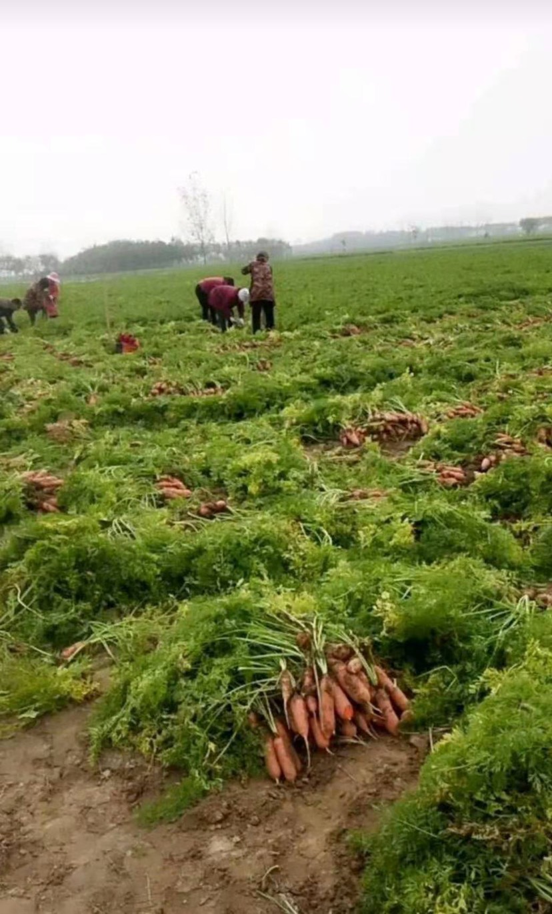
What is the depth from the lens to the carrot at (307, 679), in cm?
426.4
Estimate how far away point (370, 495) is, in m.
6.88
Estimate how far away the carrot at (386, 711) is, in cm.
426.2
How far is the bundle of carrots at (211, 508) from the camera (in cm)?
698.0
